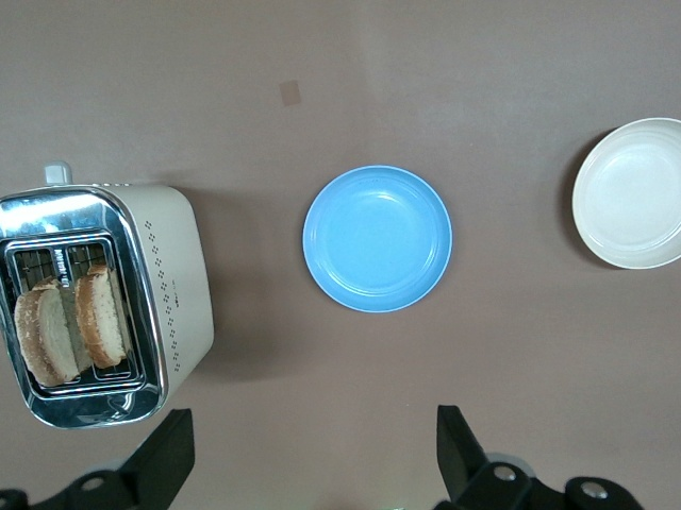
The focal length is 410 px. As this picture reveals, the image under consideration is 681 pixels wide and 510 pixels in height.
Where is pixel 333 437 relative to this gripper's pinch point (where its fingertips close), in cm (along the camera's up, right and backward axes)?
(-21.0, -0.6, -46.4)

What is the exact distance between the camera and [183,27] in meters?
0.525

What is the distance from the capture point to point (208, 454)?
24.96 inches

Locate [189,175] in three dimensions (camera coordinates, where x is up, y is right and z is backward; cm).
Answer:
(11.4, -20.9, -55.9)

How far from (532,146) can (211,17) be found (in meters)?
0.453

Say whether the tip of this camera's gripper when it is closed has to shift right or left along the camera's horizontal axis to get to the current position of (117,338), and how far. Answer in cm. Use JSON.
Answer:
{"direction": "left", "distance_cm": 21.1}

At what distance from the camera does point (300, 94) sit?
539 millimetres

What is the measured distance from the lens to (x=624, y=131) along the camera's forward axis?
0.530 meters

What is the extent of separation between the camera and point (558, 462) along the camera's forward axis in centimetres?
63.5

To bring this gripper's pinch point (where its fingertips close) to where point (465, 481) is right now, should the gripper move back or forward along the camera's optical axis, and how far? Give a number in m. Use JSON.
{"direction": "back", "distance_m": 0.051}

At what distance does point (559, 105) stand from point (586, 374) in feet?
1.277

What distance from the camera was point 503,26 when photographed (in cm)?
52.6

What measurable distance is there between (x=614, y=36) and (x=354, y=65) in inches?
13.27

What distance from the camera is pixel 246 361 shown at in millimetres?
606

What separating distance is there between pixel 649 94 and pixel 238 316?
2.074 feet

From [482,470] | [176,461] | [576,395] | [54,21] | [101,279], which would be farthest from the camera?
[576,395]

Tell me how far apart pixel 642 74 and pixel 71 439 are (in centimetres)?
96.5

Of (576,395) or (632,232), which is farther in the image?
(576,395)

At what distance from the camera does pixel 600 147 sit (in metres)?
0.535

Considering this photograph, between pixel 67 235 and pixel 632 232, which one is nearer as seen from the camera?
pixel 67 235

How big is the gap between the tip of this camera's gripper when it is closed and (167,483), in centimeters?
5.8

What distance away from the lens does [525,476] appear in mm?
104

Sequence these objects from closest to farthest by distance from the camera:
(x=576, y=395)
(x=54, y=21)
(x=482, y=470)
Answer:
(x=482, y=470) < (x=54, y=21) < (x=576, y=395)

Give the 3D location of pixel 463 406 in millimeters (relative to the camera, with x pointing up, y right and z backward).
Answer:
(-222, 180, -618)

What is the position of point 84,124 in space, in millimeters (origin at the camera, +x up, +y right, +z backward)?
(180, -347, -546)

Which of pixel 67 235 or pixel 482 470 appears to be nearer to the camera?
pixel 482 470

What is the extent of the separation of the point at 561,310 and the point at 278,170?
0.448 meters
